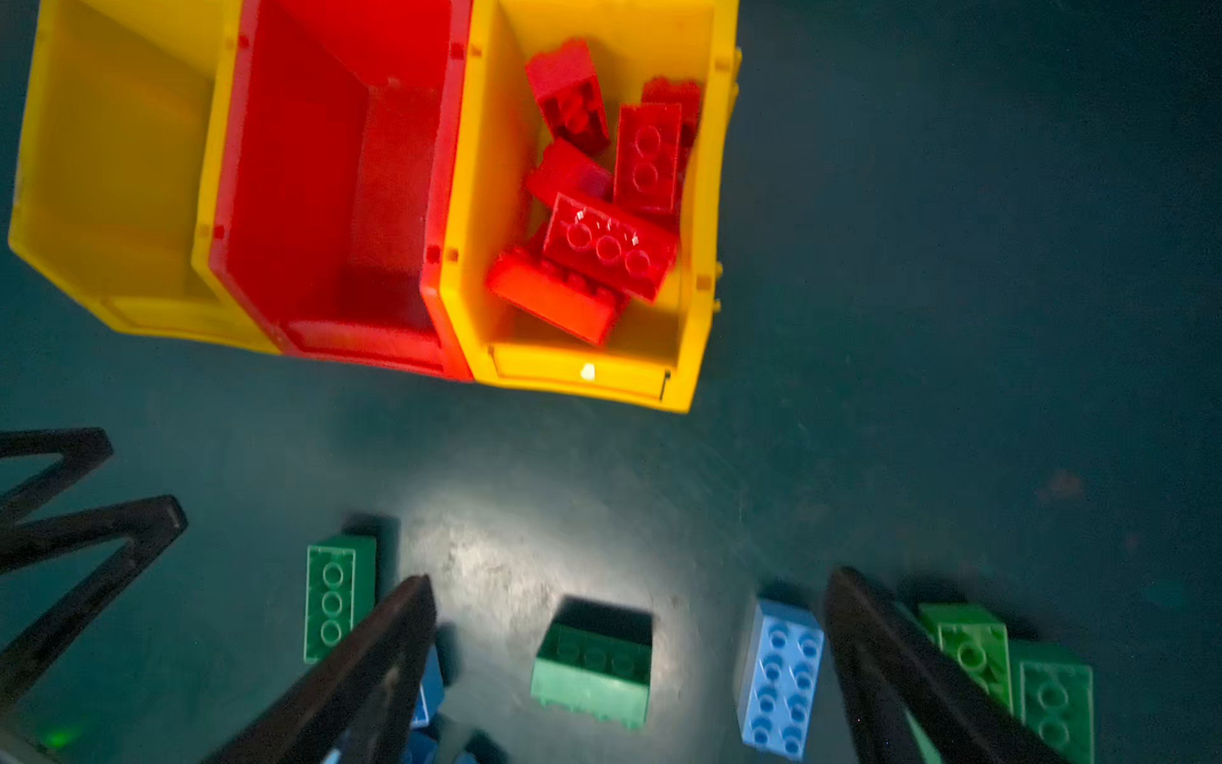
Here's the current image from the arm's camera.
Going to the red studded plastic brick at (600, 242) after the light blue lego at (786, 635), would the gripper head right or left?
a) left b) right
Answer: a)
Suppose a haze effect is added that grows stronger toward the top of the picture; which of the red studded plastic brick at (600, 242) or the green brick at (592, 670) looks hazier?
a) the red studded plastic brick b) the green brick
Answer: a)
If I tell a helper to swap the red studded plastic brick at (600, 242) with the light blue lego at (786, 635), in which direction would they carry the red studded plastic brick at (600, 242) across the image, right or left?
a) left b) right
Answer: b)
